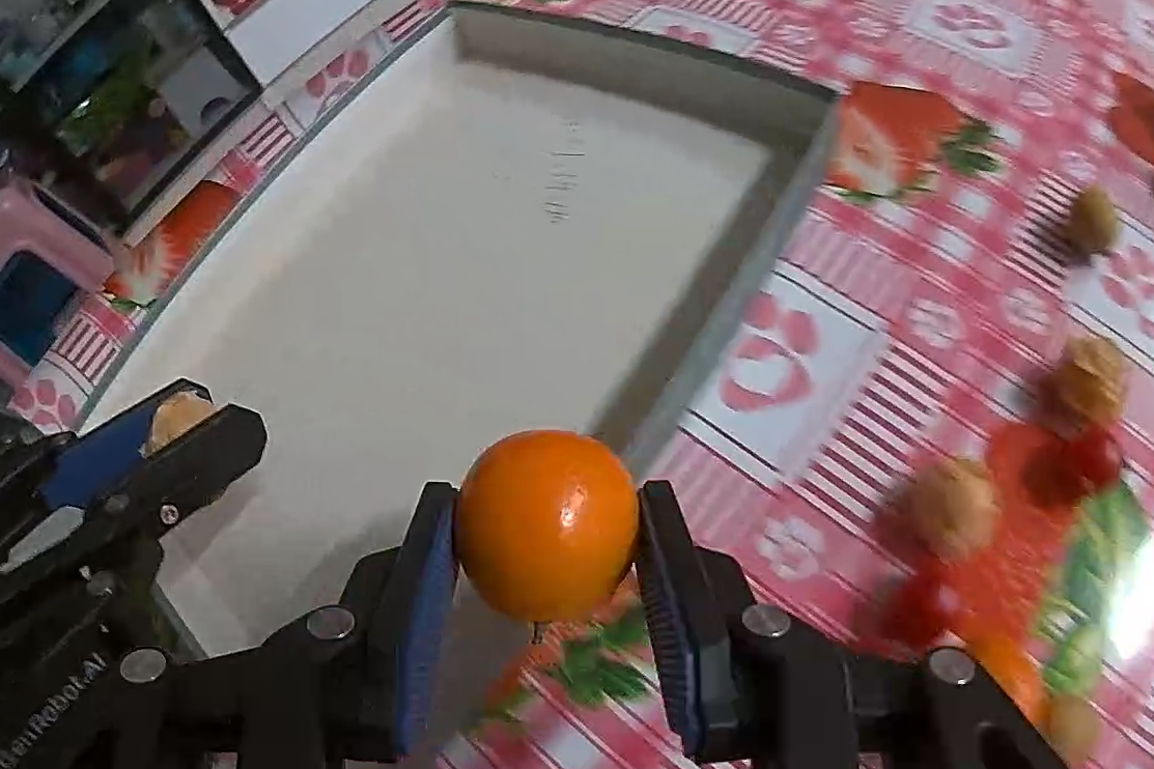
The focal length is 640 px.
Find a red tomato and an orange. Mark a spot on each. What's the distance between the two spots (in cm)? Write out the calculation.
Red tomato: pixel (925, 604), depth ≈ 13.9 cm
Orange: pixel (545, 506), depth ≈ 10.3 cm
Offset across the image ≈ 11.1 cm
Depth offset = 13.9 - 10.3 = 3.6 cm
Total distance = √(offset across the image² + depth offset²) = √(11.1² + 3.6²) = 11.7 cm
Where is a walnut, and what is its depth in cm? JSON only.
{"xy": [954, 496], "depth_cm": 14.6}
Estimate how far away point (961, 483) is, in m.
0.146
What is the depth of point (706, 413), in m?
0.201
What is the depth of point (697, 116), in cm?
26.1
